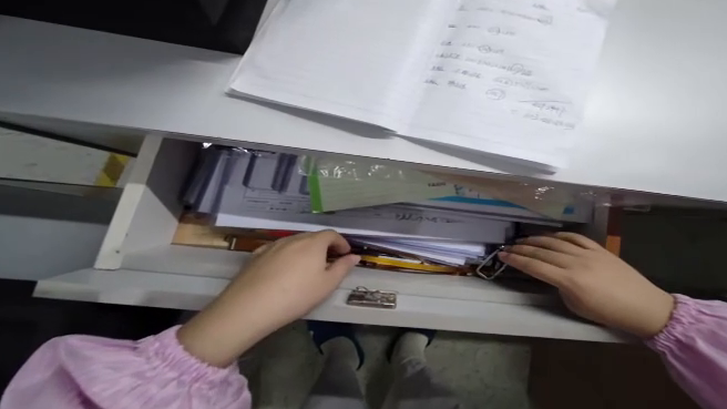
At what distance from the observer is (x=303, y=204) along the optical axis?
39.7 cm

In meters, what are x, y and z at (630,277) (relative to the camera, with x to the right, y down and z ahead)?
(0.229, 0.085, 0.280)

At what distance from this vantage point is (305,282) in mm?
282

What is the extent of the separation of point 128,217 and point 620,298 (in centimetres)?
42.8

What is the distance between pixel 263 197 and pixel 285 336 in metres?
0.896

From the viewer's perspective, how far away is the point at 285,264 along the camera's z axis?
0.935ft

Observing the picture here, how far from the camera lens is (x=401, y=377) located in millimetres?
850

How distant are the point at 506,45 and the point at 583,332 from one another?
321mm

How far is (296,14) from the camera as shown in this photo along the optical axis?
0.263m

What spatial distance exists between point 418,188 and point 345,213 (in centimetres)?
8.8

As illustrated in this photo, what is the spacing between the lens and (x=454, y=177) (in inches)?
13.84

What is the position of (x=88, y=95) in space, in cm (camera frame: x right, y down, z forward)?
(-19.1, -10.4, 28.2)

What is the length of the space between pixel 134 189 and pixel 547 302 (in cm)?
40.6

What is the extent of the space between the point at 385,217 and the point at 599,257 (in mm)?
214

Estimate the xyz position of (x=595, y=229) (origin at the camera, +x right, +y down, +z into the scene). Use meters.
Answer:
(0.247, 0.038, 0.345)

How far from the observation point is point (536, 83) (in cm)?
24.0

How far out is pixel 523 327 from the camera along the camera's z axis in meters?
0.292

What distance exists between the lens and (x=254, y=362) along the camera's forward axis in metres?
1.140

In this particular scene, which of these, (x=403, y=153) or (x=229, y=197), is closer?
(x=403, y=153)
